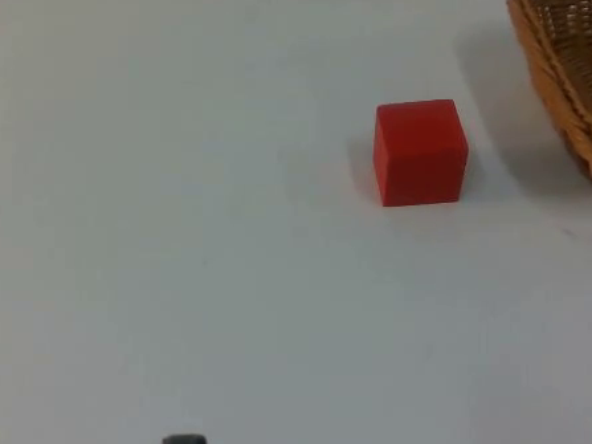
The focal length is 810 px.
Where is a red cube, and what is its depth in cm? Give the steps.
Location: (419, 138)
Edge pixels: (417, 102), (423, 203)
Span in the image = √((423 - 417)² + (203 - 102)²) = 101 px
Real span ≈ 6.5 cm
Depth = focal length · real span / span in the image = 810 · 6.5 / 101 = 52.1 cm
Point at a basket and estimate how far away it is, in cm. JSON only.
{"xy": [578, 16], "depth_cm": 60.7}
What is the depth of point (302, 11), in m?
0.70
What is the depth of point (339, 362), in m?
0.46
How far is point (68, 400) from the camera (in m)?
0.46
